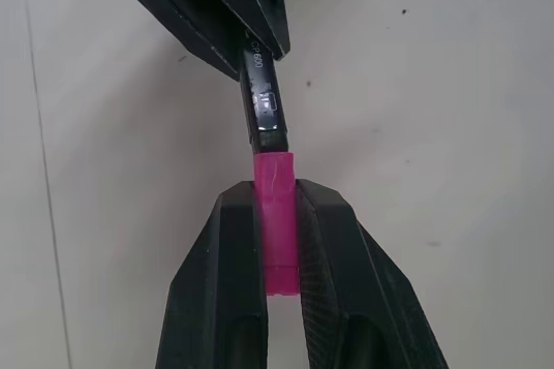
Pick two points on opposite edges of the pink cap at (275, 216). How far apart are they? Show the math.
True size: about 3.1 cm
Opposite edges: (273, 153), (279, 293)
Size in pixels = sqrt((279 - 273)^2 + (293 - 153)^2) = 140 px
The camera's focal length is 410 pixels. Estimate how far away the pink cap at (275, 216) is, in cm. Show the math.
Distance from the camera = focal length * true size / size in pixels = 410 * 3.1 / 140 = 9.1 cm
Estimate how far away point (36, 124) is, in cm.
29.5
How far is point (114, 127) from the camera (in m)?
0.238
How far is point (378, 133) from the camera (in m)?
0.149
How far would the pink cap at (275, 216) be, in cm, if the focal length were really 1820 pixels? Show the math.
Distance from the camera = focal length * true size / size in pixels = 1820 * 3.1 / 140 = 40.3 cm
